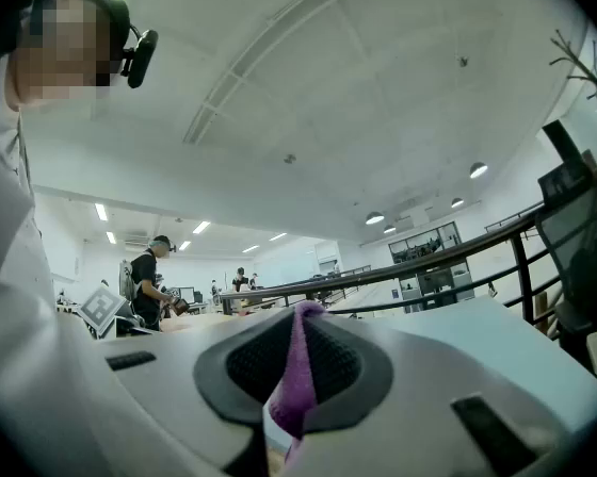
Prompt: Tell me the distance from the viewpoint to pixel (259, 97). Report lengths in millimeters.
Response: 1807 millimeters

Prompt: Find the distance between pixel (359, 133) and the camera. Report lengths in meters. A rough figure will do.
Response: 2.61 meters

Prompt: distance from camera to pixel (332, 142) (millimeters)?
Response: 2769 millimeters

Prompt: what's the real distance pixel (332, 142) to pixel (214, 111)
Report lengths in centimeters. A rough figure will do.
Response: 212 centimeters

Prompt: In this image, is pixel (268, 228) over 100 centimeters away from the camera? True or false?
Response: true

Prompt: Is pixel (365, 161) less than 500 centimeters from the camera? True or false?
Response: true

